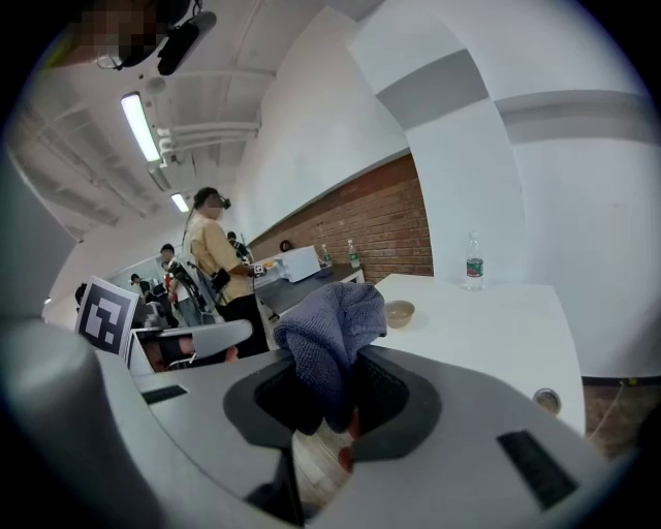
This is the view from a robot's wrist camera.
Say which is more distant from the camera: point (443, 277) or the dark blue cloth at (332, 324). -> point (443, 277)
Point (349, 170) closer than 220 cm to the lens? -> Yes.
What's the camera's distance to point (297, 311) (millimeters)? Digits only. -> 95
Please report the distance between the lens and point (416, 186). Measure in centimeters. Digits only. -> 74.0
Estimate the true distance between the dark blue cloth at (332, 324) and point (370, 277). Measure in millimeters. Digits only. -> 1182
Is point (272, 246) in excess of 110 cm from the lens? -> Yes.
